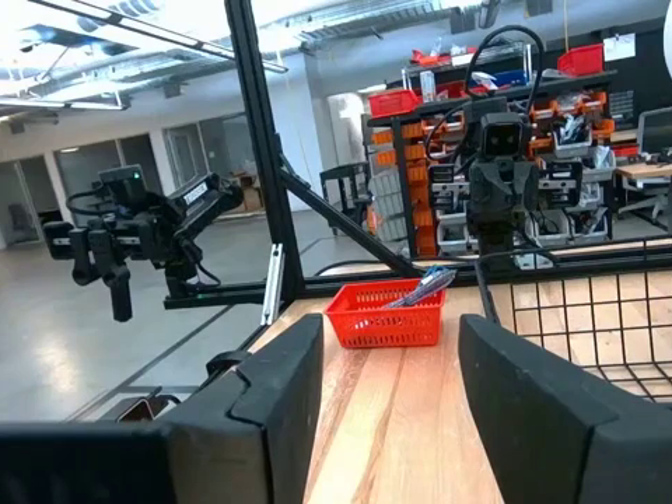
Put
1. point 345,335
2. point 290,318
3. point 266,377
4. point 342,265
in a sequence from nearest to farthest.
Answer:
1. point 266,377
2. point 345,335
3. point 290,318
4. point 342,265

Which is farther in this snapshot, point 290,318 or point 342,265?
point 342,265

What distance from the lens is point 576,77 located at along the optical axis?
1.977 metres

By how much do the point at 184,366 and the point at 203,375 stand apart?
217 mm

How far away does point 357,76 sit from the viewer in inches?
199.26

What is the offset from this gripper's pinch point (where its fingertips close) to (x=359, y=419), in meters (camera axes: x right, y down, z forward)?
(0.010, 0.143, 0.331)

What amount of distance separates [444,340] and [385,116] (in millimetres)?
2009

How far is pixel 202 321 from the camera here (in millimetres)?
3164

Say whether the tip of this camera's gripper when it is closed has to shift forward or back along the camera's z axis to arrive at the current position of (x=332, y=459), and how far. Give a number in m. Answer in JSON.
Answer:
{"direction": "forward", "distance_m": 0.282}

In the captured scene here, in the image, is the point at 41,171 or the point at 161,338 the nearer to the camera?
the point at 161,338

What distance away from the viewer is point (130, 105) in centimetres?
523.7

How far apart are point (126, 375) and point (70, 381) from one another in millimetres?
337

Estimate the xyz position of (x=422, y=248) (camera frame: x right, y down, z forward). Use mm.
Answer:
(489, -20, 2574)

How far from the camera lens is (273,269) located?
783mm

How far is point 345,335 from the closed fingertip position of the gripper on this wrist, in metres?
0.484

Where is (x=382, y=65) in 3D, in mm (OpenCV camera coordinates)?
(522, -2069, 5031)

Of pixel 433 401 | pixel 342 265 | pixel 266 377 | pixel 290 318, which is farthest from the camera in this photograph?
pixel 342 265

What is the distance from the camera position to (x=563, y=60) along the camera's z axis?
80.82 inches

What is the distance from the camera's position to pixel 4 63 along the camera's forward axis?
4.467 metres

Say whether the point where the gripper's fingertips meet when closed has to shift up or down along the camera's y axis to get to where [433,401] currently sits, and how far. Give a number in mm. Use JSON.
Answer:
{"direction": "down", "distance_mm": 128}

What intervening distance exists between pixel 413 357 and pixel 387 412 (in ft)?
0.360

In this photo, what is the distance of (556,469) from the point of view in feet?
0.213

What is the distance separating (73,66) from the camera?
15.530 feet

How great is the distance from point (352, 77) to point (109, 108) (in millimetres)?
2754

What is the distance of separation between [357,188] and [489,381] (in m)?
4.643

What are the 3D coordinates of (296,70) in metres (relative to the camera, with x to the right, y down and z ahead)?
(-0.438, -2.005, 5.047)

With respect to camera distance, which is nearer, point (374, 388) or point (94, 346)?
point (374, 388)
